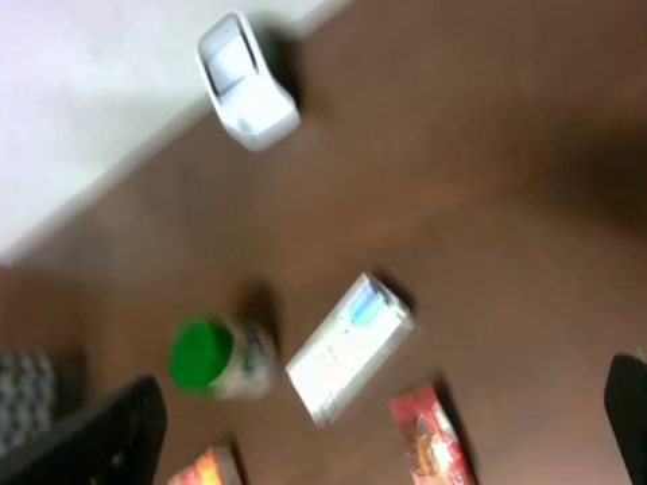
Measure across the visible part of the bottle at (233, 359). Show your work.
Real size ≈ 9.9 cm
Edges: (171, 350), (275, 366)
Apparent size = √((275 - 171)² + (366 - 350)²) = 105 px
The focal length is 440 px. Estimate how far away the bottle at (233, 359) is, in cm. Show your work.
Depth = focal length · real size / apparent size = 440 · 9.9 / 105 = 41.5 cm
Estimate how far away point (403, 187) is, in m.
0.425
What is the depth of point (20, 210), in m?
0.818
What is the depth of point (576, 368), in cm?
30.6
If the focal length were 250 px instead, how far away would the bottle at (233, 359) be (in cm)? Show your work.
Depth = focal length · real size / apparent size = 250 · 9.9 / 105 = 23.6 cm
